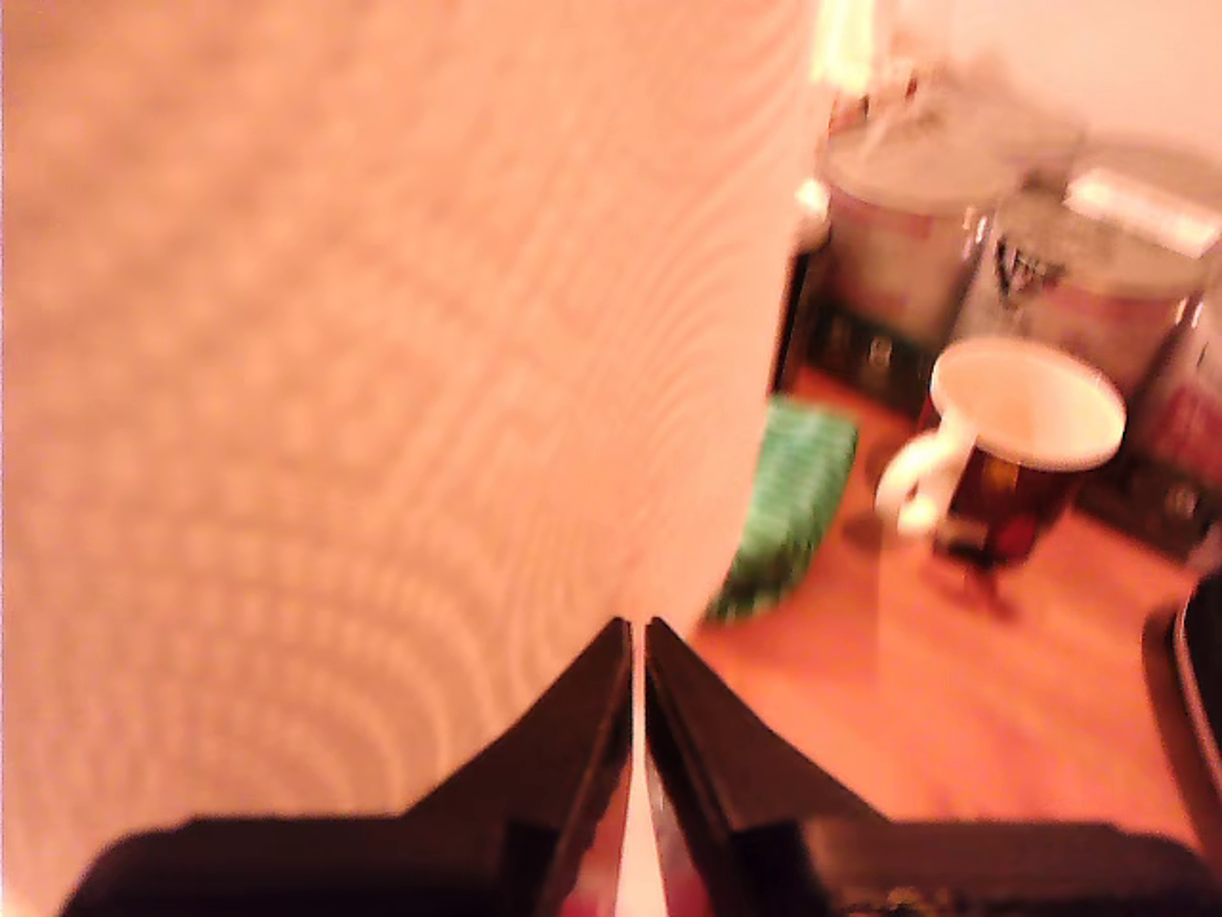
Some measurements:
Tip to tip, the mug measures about 11 cm.
